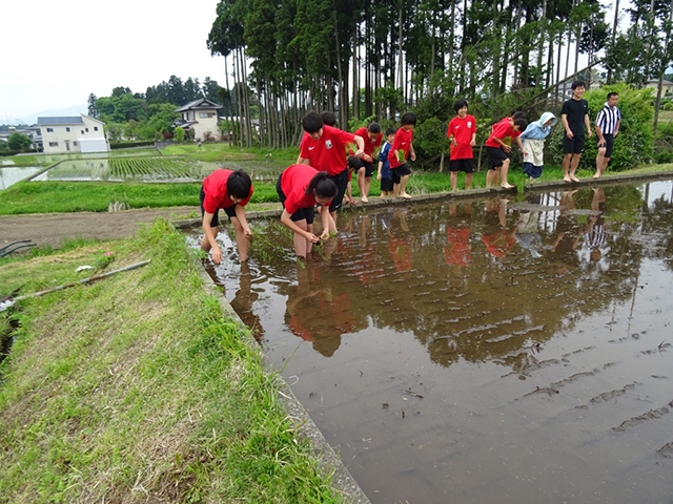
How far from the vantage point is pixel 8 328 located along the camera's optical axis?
5.19m

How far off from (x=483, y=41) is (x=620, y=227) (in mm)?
7432

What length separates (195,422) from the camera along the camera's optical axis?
2490 mm

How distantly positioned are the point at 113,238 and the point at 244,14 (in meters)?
28.5

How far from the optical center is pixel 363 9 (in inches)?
813

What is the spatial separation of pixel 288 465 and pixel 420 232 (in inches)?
183

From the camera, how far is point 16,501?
2.70 m

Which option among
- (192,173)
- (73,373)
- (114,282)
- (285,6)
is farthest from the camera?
(285,6)

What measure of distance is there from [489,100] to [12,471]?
11387 millimetres

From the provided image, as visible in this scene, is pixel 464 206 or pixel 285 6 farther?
pixel 285 6

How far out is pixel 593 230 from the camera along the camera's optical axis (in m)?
5.95

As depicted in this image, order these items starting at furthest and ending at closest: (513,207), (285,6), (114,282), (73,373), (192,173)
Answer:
(285,6) > (192,173) > (513,207) > (114,282) > (73,373)

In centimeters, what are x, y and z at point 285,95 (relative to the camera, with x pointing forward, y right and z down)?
(3450, -369, -1137)

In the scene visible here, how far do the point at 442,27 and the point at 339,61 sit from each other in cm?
687

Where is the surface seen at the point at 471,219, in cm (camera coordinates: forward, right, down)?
(685, 194, -46)

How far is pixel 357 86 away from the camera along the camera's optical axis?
22047mm

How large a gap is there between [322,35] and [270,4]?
7438 mm

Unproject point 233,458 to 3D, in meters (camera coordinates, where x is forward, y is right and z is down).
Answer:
(2.18, -0.47, 0.94)

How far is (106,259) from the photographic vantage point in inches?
246

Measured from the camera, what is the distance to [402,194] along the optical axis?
8406mm

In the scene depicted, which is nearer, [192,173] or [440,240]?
[440,240]

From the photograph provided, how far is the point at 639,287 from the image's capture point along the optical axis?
13.3ft

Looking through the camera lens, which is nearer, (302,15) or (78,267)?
(78,267)
